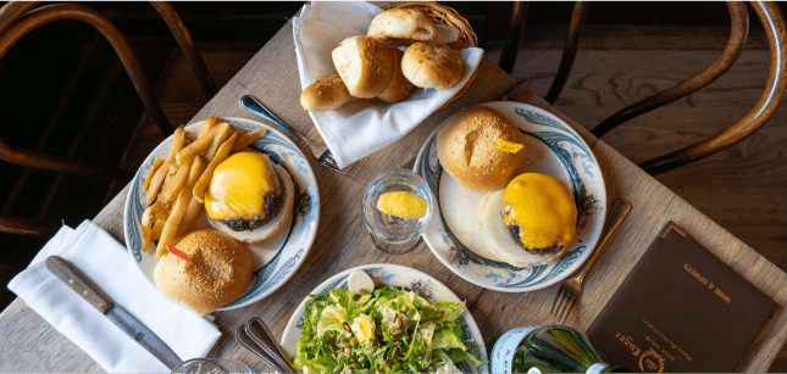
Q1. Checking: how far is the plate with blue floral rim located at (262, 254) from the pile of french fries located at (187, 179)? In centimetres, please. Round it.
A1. Roughly 14 centimetres.

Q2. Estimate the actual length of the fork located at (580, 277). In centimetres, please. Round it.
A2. Roughly 18 centimetres.

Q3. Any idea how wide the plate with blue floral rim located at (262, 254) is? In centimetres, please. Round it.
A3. Roughly 26 centimetres.

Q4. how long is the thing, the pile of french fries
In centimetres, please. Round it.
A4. Roughly 20 centimetres.

